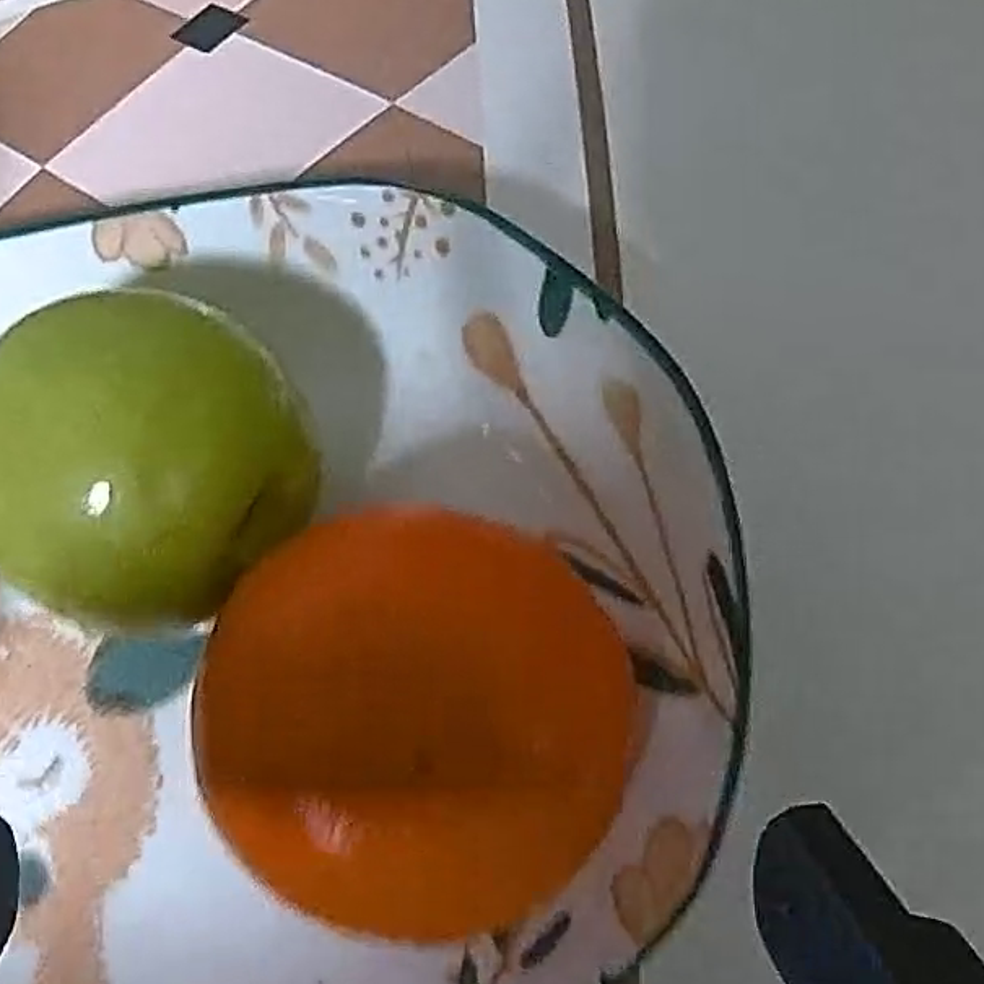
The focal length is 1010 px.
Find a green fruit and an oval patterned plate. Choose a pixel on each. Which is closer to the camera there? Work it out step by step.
Green fruit: pixel (130, 451), depth ≈ 13.4 cm
Oval patterned plate: pixel (465, 370), depth ≈ 16.6 cm
Comparison: 13.4 < 16.6
Closer to the camera: green fruit
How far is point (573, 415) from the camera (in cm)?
15.5
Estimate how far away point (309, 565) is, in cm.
12.8
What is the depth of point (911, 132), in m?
0.164
